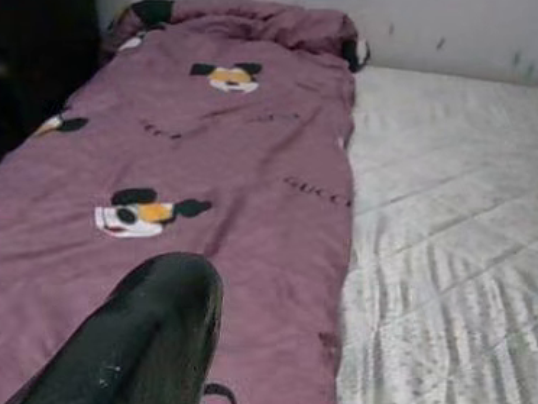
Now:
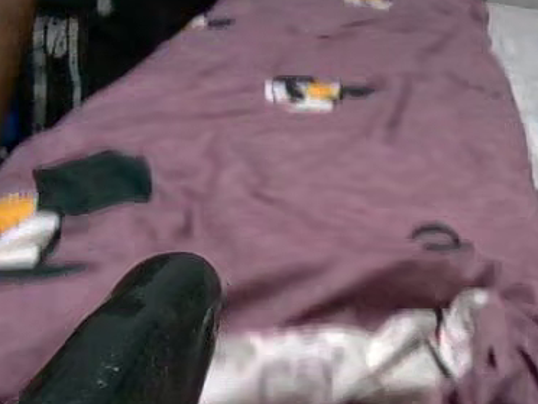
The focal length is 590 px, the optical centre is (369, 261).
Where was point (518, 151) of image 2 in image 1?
[329, 276]
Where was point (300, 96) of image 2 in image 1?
[130, 220]
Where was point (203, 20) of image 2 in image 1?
[57, 121]
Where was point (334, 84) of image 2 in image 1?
[168, 203]
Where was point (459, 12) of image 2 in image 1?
[324, 91]
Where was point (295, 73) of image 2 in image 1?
[135, 186]
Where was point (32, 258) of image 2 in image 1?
out of view
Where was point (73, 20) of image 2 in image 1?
out of view
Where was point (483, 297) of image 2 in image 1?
out of view
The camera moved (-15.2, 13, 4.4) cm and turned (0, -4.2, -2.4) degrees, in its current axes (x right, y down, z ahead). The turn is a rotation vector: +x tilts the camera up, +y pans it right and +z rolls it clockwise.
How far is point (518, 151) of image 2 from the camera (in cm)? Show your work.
Same point in image 1: (329, 276)
Lens distortion: small
With the camera's turn undone = (329, 276) rotated by (0, 4.2, 2.4) degrees = (372, 275)
Disparity in x = 372 - 518 = -146 px
Pixels from centre = 372 - 369 = 3 px
Depth = (focal length * move right - pixels from centre * move ahead) / disparity = (590 * (-15.2) - 3 * 4.4) / (-146) = (-8968 - 13.2) / (-146) = -8981.2 / (-146) = 61.5 cm
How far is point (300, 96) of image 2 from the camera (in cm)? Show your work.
Same point in image 1: (130, 220)
Lens distortion: small
With the camera's turn undone = (130, 220) rotated by (0, 4.2, 2.4) degrees = (181, 212)
Disparity in x = 181 - 300 = -119 px
Pixels from centre = 181 - 369 = -188 px
Depth = (focal length * move right - pixels from centre * move ahead) / disparity = (590 * (-15.2) - (-188) * 4.4) / (-119) = (-8968 - (-827.2)) / (-119) = -8140.8 / (-119) = 68.4 cm
